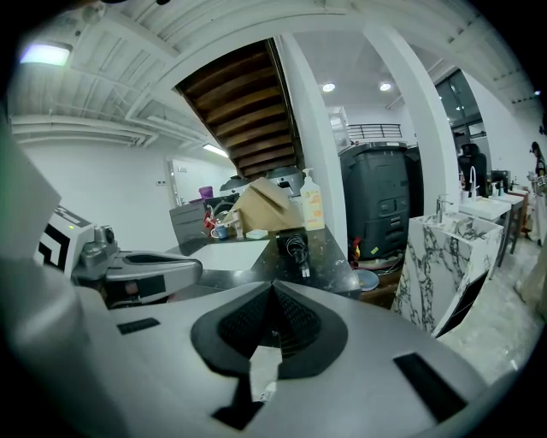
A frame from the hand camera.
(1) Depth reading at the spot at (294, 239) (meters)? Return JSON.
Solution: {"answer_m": 0.41}
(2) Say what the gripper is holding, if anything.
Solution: Nothing
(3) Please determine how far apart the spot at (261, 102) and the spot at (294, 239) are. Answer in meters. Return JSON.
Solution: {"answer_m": 1.99}
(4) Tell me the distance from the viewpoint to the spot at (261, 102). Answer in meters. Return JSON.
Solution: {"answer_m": 1.44}
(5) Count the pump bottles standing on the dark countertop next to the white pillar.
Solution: One
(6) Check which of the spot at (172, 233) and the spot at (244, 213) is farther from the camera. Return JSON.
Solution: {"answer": "spot at (172, 233)"}
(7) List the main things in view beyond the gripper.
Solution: Dark countertop, pump bottle, brown paper or cardboard item, black cable, large dark bin, marble-patterned sink, wooden stairs, white pillars, ceiling lights
